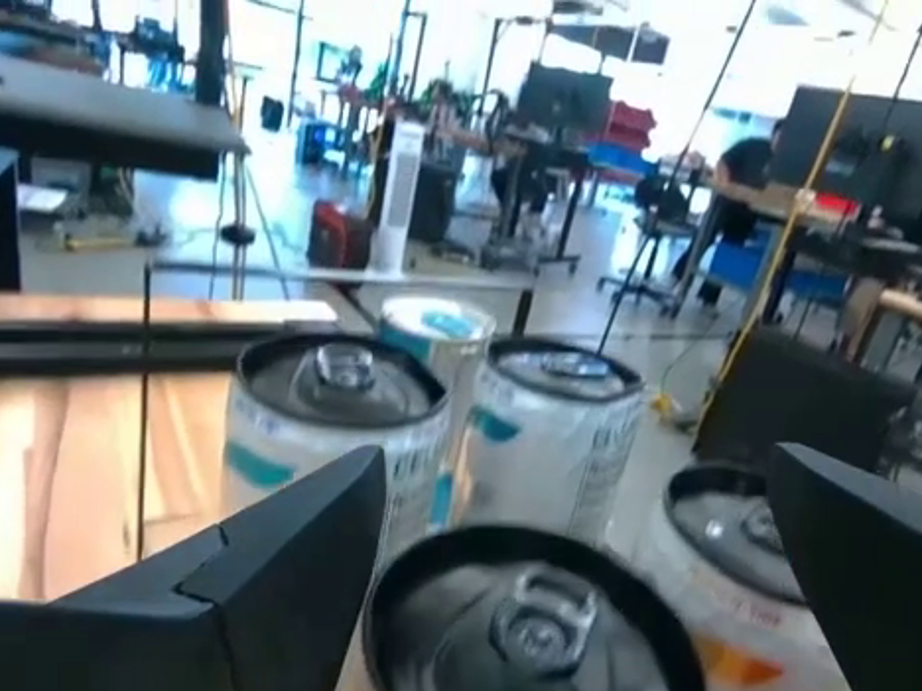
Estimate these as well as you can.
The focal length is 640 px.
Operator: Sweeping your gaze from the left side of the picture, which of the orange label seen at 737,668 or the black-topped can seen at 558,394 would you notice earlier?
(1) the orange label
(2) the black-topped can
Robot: 2
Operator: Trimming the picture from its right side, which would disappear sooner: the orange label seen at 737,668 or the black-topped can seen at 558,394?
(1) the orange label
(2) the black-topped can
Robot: 1
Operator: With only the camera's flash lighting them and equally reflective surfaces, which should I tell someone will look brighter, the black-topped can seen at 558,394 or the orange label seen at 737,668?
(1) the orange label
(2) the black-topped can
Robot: 1
